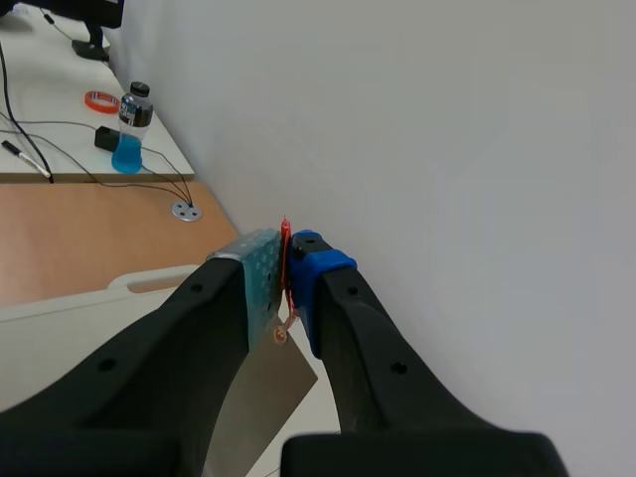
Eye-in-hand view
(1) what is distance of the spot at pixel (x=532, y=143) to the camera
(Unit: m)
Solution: 0.498 m
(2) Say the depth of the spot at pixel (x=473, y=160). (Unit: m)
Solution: 0.555 m
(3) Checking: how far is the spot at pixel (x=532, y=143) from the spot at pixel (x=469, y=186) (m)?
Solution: 0.099 m
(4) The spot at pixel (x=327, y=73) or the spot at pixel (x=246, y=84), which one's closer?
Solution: the spot at pixel (x=327, y=73)
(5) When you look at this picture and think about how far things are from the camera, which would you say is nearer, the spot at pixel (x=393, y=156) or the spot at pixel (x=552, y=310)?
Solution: the spot at pixel (x=552, y=310)
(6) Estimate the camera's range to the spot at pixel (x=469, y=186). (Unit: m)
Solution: 0.564 m
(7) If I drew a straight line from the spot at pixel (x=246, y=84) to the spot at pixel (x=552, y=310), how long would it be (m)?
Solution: 0.762 m
